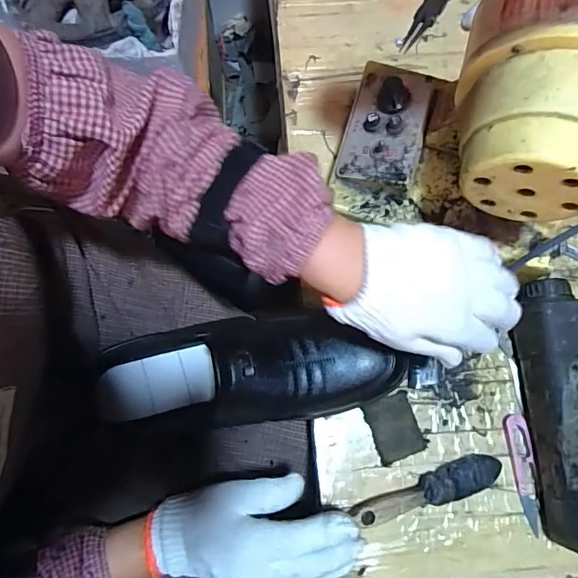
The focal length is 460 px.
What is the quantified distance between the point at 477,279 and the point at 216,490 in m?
0.267

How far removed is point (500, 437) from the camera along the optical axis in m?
0.430

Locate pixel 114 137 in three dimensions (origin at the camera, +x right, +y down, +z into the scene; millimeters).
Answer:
(-99, -86, 262)

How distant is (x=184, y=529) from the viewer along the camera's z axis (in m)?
0.370

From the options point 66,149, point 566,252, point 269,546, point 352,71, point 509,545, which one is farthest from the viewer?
point 352,71

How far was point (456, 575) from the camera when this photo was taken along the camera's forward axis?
400 mm

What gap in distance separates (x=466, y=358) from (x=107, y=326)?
0.343 m

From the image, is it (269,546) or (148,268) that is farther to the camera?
(148,268)

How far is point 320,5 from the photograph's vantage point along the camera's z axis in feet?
1.823

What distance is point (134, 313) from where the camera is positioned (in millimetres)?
452

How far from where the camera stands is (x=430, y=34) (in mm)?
542

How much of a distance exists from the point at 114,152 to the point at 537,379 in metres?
0.381

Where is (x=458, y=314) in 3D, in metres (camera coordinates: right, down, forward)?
(0.114, 0.017, 0.311)

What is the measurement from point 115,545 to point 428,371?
305mm

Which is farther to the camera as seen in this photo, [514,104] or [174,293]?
[174,293]

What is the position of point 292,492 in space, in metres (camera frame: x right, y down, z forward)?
(0.003, 0.169, 0.386)

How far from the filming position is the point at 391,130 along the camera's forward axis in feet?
1.381

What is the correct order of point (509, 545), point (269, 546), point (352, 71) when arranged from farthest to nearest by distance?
point (352, 71) > point (509, 545) > point (269, 546)

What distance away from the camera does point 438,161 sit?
0.441 metres

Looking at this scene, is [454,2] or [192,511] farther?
[454,2]

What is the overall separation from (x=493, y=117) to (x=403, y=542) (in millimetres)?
350

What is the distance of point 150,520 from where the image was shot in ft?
1.267

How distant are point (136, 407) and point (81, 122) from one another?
0.256 meters
